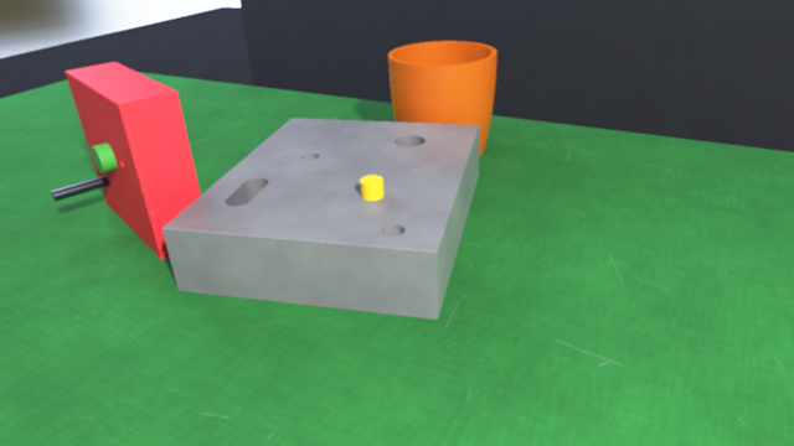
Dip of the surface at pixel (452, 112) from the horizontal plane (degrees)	86
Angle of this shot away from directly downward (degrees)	61
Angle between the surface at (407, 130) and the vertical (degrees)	88
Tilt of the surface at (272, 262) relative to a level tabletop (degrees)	90
